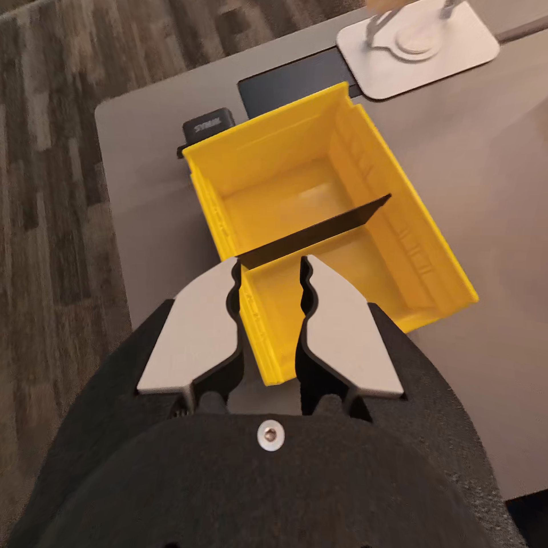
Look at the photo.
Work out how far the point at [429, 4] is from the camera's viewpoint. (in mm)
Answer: About 398 mm
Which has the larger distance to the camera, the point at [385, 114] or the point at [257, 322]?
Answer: The point at [385, 114]
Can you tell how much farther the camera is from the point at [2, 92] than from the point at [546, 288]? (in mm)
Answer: About 1225 mm
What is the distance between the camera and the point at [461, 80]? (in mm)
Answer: About 371 mm
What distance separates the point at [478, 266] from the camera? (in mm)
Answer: About 313 mm
